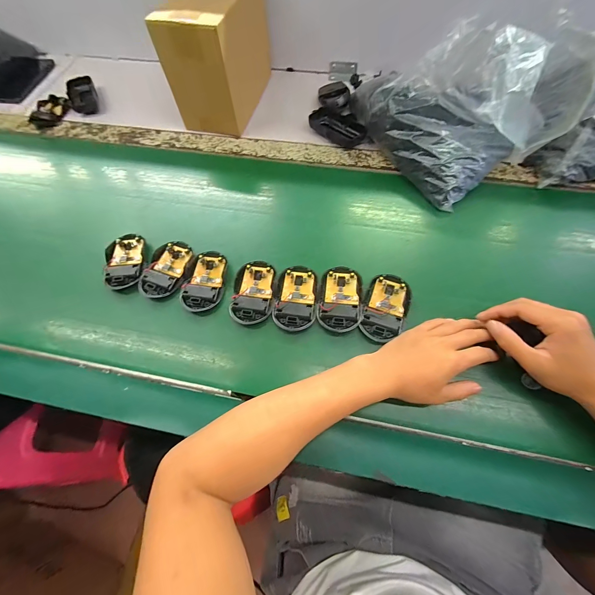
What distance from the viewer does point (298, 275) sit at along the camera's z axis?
1.297 ft

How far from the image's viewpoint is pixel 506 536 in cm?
41.8

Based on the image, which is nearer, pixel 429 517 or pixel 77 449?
pixel 429 517

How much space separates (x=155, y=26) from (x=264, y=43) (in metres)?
0.231

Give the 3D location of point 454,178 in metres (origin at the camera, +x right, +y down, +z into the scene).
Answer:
(0.233, -0.177, 0.413)

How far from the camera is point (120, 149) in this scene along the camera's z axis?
536 millimetres

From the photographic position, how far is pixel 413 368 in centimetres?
29.6

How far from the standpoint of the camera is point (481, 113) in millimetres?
402

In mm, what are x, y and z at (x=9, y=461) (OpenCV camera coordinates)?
(-657, 375, 634)

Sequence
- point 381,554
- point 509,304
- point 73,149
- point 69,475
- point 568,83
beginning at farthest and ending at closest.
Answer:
point 69,475, point 73,149, point 568,83, point 381,554, point 509,304

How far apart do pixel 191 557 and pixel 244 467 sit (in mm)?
69

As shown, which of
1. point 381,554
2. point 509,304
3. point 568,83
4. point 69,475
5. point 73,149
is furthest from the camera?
point 69,475

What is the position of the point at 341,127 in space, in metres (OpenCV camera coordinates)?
(0.083, -0.318, 0.519)

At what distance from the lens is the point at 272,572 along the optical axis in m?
0.475

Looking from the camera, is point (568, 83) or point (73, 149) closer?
point (568, 83)

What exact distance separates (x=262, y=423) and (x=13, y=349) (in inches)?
14.62

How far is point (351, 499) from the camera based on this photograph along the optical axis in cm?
44.9

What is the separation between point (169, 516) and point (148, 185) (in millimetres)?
502

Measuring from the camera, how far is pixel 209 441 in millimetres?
269

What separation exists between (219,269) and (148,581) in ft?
1.062

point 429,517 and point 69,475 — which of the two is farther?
point 69,475

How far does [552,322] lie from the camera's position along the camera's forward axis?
0.953 ft

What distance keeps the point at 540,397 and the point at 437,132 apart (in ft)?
1.268
